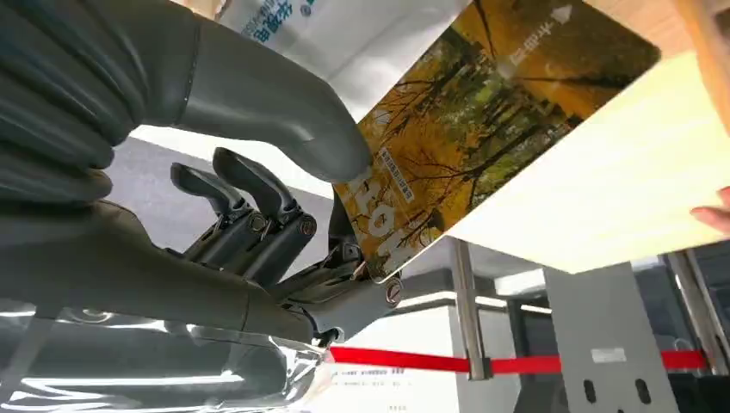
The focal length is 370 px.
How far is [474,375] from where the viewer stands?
1.198 meters

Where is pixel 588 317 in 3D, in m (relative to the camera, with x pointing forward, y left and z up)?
(0.881, -0.531, -0.259)

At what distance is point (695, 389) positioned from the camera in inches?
32.40

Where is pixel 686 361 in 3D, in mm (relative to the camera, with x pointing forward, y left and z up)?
(969, -843, -401)

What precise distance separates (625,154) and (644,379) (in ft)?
2.581

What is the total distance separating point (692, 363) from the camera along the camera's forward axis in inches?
38.01

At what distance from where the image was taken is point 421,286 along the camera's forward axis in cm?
278.5

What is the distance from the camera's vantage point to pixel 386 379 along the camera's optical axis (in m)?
2.940

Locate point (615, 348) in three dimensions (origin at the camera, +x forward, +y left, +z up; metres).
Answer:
(0.826, -0.560, -0.311)

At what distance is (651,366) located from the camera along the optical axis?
78.0cm

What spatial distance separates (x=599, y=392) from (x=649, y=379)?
10.0 centimetres

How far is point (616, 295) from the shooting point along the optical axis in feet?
2.846

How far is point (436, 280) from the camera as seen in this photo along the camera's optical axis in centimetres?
276.7

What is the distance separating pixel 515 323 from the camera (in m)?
3.321
